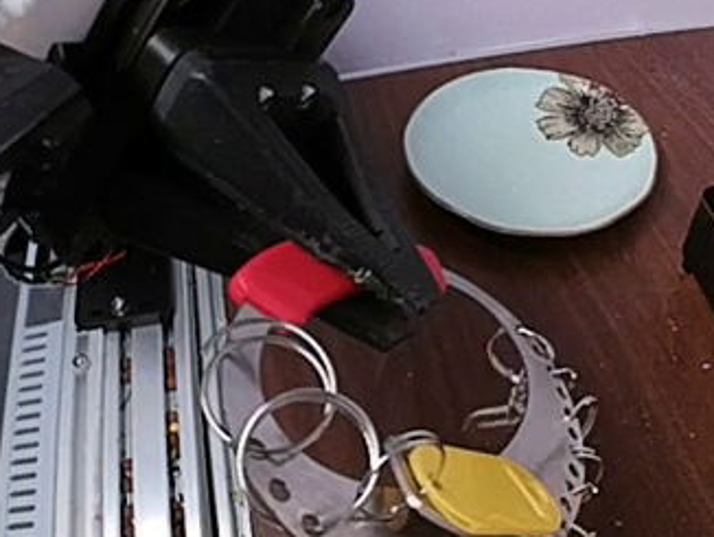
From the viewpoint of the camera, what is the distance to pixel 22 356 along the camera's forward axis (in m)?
0.469

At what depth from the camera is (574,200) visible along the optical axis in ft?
1.723

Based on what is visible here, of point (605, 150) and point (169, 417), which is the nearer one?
point (169, 417)

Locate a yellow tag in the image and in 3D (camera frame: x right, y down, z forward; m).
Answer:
(478,489), at (0.023, 0.042, 0.137)

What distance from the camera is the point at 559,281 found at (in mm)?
484

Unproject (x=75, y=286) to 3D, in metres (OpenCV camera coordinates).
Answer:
(-0.202, 0.014, 0.508)

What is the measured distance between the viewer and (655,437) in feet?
1.315

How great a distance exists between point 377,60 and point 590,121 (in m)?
0.250

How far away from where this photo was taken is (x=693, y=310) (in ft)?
1.501

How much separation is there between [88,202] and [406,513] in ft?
0.353

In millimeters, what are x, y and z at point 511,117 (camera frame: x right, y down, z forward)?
(127, -123, 592)

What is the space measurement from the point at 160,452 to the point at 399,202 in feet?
0.817

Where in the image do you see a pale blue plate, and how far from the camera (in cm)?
(526, 150), 56.6 cm

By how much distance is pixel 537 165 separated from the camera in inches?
21.81

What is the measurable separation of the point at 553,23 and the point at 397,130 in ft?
0.859

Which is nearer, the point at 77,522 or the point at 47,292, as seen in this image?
the point at 77,522

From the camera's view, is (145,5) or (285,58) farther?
(285,58)

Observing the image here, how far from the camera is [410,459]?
131 mm

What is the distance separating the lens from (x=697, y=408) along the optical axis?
41.0 centimetres
